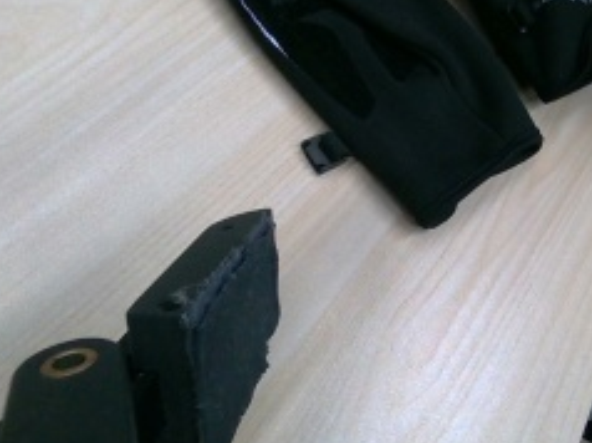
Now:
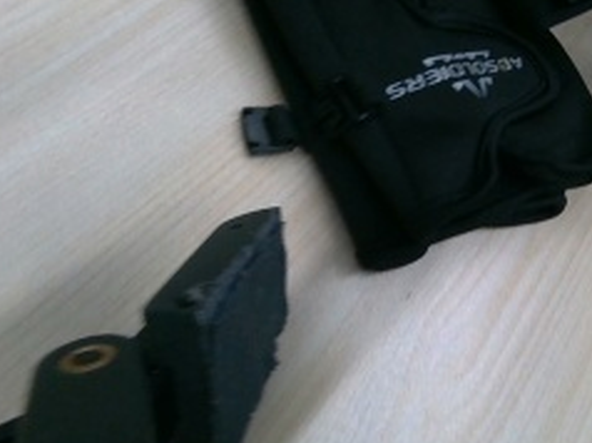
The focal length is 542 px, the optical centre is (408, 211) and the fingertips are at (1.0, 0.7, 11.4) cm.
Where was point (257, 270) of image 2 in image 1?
[246, 272]
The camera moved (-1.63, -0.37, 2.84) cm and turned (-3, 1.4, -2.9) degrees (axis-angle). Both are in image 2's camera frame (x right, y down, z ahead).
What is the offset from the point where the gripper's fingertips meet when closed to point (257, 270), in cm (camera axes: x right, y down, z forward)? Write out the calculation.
Match in image 1: (246, 272)
Lens distortion: small
Without the rotation = (246, 272) rotated by (3, -1.4, 2.9) degrees = (230, 235)
Disparity in y = 235 - 270 = -35 px
Pixels from centre = 235 - 211 = 24 px
Depth = (focal length * move down - pixels from centre * move ahead) / disparity = (542 * (-0.37) - 24 * 2.84) / (-35) = (-200.54 - 68.16) / (-35) = -268.7 / (-35) = 7.7 cm
Right of the camera = (x - centre x) * depth / focal length = (257 - 408) * 7.7 / 542 = -2.1 cm
Down from the camera = (y - centre y) * depth / focal length = (270 - 211) * 7.7 / 542 = 0.8 cm
From the fingertips = (right, down, depth) - fingertips = (-2.1, 0.8, 7.7) - (1.0, 0.7, 11.4) = (-3.1, 0.1, -3.7) cm
Would the fingertips close on that exact spot? maybe
